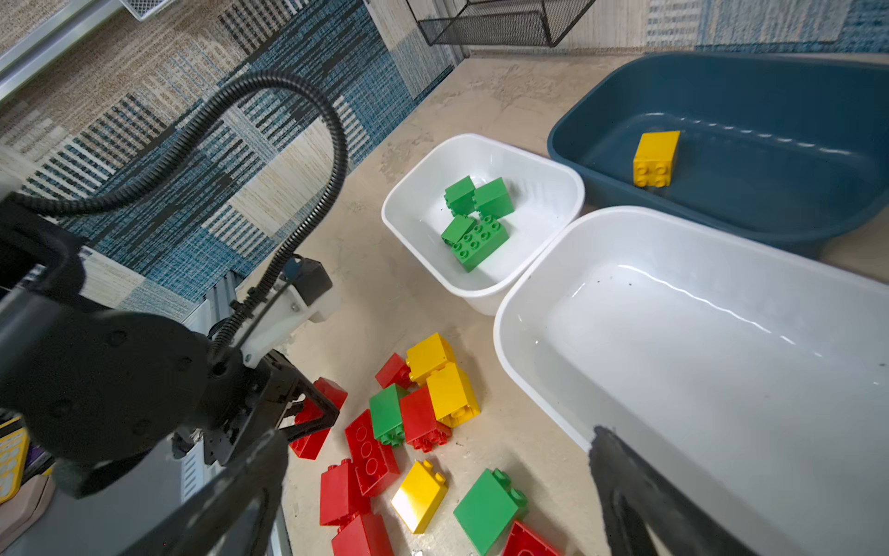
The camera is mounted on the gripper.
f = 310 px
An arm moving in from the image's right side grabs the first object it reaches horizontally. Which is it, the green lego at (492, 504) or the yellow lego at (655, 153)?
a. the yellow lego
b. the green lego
a

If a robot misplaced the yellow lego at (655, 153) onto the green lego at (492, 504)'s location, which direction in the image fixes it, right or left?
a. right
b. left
a

